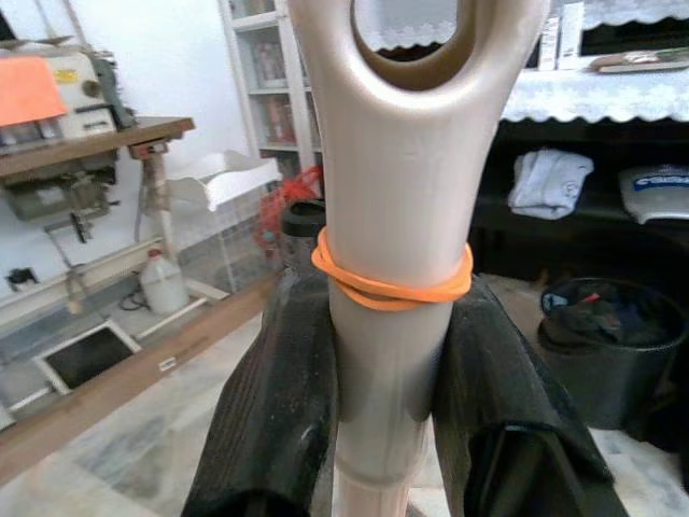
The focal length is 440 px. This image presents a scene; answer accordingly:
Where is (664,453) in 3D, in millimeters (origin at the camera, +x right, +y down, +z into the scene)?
(677, 427, 942)

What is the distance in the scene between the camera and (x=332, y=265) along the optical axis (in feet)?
0.219

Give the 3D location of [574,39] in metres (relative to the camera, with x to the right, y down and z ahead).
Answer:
(0.557, -0.533, 1.085)

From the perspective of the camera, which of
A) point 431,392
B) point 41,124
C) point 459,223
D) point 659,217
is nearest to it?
point 459,223

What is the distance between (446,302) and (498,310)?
0.062 feet

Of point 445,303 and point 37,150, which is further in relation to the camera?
point 37,150

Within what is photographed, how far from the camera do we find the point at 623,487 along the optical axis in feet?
2.922

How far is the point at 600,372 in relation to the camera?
93.0cm

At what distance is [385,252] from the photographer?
61 millimetres

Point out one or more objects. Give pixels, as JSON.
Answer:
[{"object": "orange rubber band", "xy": [390, 282]}]

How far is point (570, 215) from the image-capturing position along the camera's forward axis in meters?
1.040

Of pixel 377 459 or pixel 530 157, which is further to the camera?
pixel 530 157

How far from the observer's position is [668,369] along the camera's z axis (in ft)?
3.059

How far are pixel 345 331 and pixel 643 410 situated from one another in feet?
3.749

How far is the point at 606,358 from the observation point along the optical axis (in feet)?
2.979

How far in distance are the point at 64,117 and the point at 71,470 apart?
0.939 meters

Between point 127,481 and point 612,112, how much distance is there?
55.02 inches

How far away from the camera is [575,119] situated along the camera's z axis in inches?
40.83
